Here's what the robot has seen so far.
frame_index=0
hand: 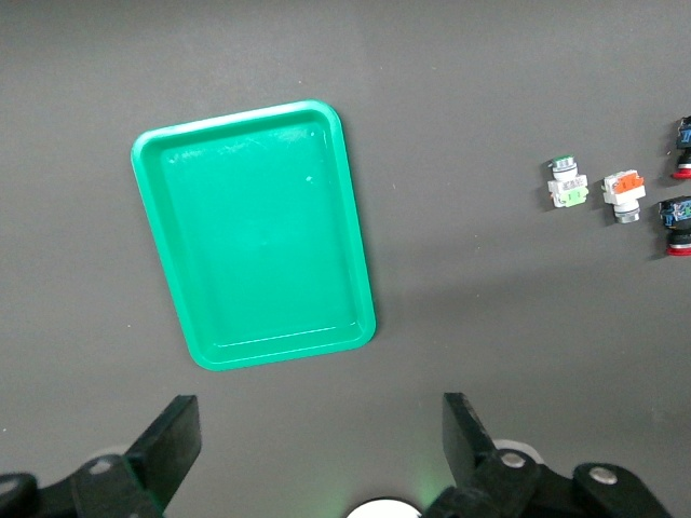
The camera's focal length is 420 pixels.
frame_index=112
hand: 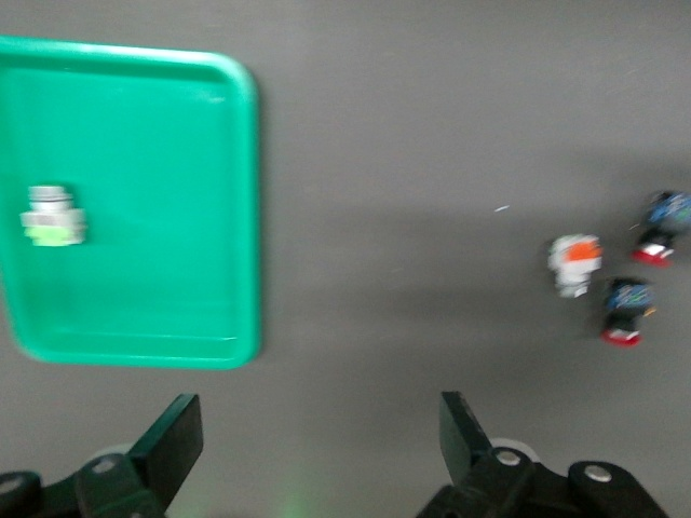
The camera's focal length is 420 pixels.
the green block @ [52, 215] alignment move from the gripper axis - left by 288 millimeters, then up by 88 millimeters
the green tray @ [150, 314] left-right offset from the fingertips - left by 221 millimeters
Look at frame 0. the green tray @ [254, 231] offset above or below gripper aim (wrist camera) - up by 70 millimeters
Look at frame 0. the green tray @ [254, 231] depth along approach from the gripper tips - 410 millimeters
